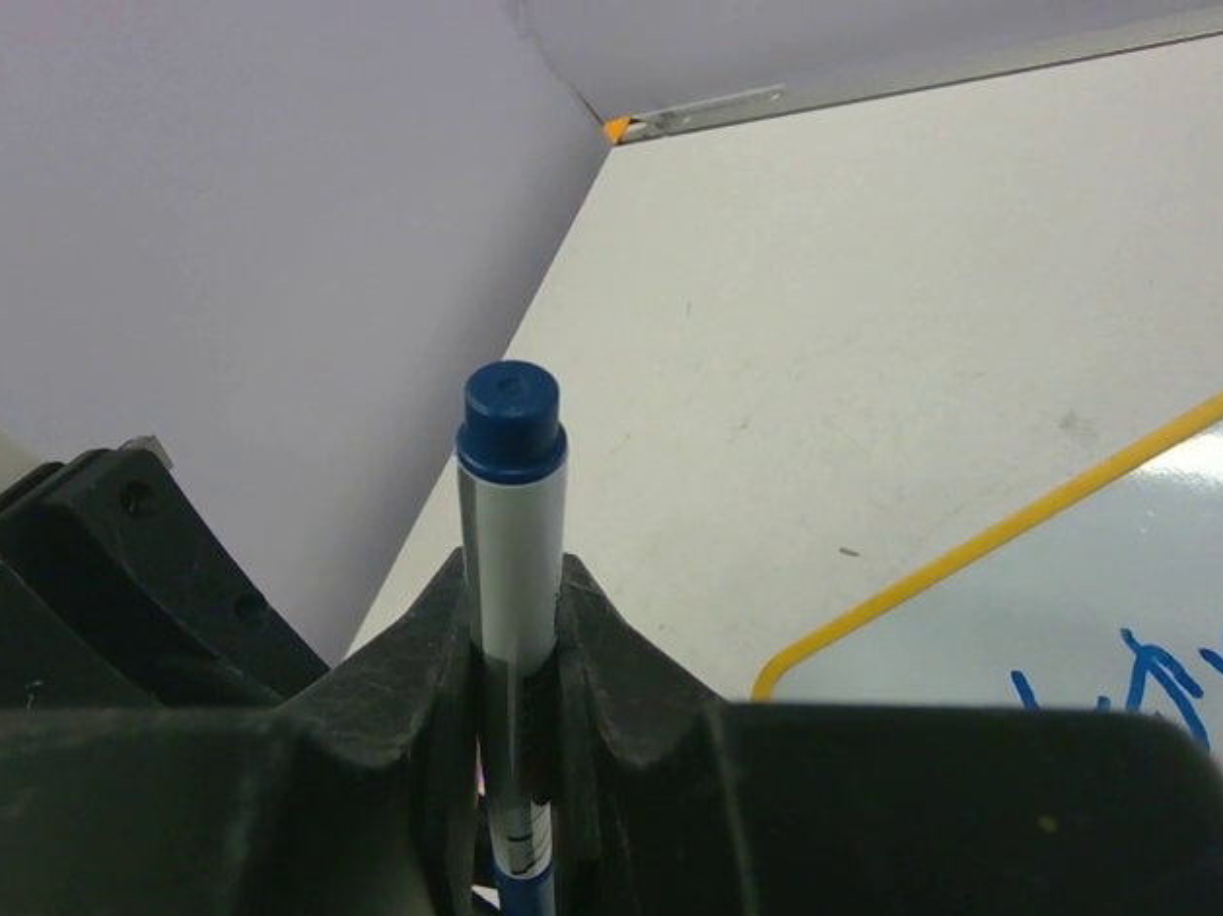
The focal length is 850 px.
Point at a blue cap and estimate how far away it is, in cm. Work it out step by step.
Position in the image: (510, 436)
Edges: (512, 360), (512, 483)
Apparent span = 483 − 360 = 123 px
Physical span ≈ 1.2 cm
Depth = focal length × physical span / apparent span = 850 × 1.2 / 123 = 8.3 cm
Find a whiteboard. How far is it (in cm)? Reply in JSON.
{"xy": [1157, 598], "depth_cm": 23.7}
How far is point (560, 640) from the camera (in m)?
0.10
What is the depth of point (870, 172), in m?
0.61
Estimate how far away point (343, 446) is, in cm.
75.4
